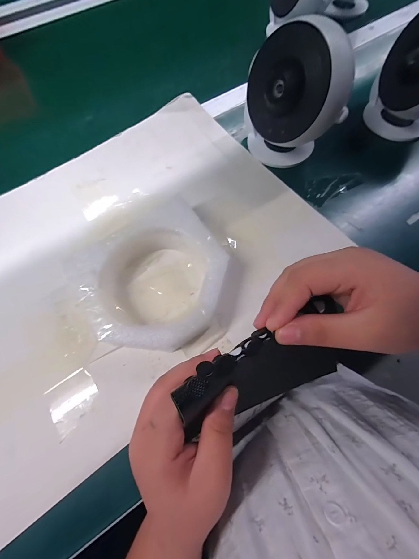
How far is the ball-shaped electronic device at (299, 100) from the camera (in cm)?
29.2
